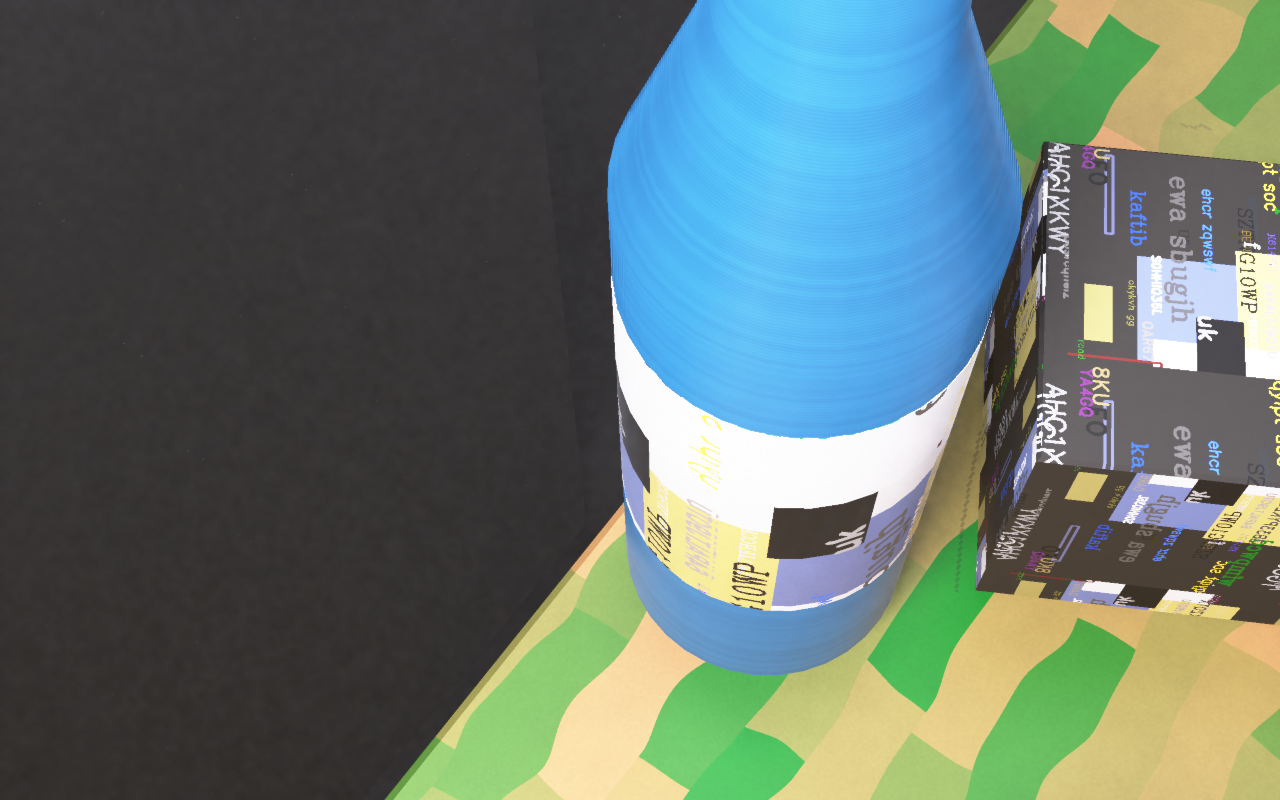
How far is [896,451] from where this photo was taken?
26.1 centimetres

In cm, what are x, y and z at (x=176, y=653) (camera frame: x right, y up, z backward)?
(-21.9, -12.0, -78.6)

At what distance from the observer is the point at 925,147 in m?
0.207

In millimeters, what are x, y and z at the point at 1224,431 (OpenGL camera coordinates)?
(105, -6, -301)

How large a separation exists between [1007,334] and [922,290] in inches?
5.32

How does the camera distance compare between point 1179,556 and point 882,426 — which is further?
point 1179,556

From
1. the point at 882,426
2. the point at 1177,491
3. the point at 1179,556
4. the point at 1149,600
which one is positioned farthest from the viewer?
the point at 1149,600

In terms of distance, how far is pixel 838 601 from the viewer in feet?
1.041

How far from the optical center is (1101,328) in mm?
311

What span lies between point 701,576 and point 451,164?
470mm

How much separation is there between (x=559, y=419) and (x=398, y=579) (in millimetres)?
156

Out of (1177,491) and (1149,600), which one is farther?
(1149,600)

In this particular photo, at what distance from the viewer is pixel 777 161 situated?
0.207m

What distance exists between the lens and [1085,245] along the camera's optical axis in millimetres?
319

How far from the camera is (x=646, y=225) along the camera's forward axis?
0.229 m

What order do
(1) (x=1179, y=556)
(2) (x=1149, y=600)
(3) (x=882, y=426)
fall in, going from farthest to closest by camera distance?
(2) (x=1149, y=600), (1) (x=1179, y=556), (3) (x=882, y=426)

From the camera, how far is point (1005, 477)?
333 millimetres

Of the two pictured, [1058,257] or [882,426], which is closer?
[882,426]

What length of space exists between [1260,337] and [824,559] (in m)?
0.093

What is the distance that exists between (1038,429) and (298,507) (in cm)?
56.4

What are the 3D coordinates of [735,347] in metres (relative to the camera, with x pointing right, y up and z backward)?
(0.013, 0.007, -0.229)

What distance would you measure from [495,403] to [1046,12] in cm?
56.8

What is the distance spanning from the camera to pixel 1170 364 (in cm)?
30.7
